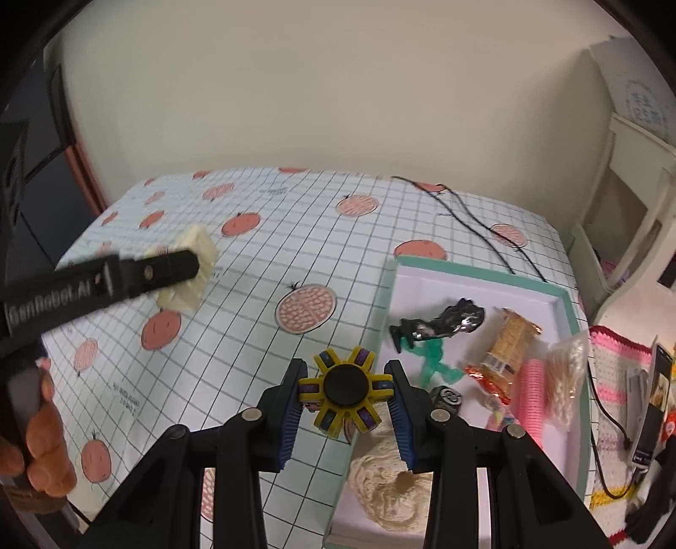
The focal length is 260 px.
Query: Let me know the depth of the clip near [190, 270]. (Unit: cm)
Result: 13.7 cm
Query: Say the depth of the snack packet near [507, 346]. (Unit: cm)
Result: 20.5 cm
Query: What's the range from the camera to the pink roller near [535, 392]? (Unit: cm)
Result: 17.4 cm
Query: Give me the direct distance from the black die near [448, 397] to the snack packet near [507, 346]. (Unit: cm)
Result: 8.9 cm
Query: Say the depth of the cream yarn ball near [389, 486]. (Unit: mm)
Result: 151 mm
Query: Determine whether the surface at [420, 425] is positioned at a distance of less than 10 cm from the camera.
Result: yes
